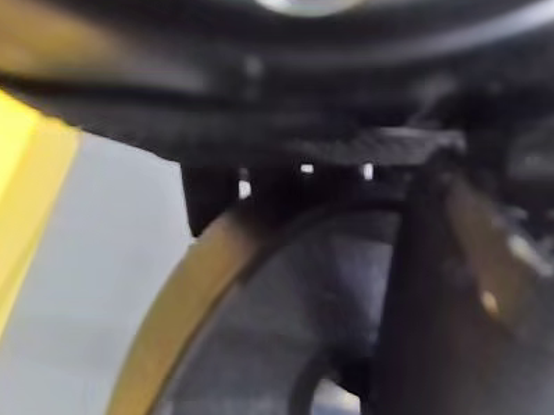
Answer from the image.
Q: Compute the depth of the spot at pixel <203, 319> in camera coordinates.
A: The depth is 3.1 inches.
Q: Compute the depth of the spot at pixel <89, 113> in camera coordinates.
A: The depth is 2.4 inches.
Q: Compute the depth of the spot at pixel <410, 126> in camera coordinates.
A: The depth is 2.2 inches.
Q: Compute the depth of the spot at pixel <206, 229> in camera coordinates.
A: The depth is 3.9 inches.
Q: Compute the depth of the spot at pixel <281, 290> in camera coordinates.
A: The depth is 3.3 inches.
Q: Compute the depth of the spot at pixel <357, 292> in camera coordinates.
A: The depth is 3.4 inches.
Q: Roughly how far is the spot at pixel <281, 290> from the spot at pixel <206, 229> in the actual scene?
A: Roughly 1.0 inches.
